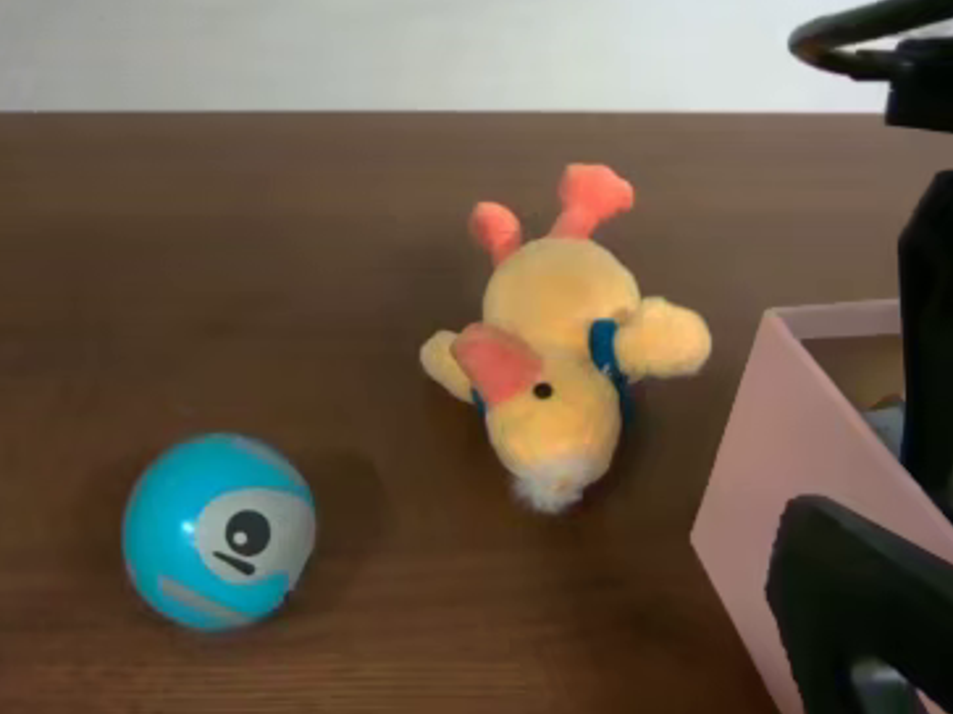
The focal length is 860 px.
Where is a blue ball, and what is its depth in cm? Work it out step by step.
Position in the image: (219, 521)
Opposite edges: (219, 434), (219, 628)
Size in pixels = 628 - 434 = 194 px
Actual size: about 5.5 cm
Depth = focal length * actual size / size in pixels = 860 * 5.5 / 194 = 24.4 cm
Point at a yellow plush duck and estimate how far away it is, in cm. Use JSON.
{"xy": [544, 363], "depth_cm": 31.3}
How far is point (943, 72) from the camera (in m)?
0.205
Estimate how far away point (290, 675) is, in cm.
25.8
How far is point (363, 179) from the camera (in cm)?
53.1
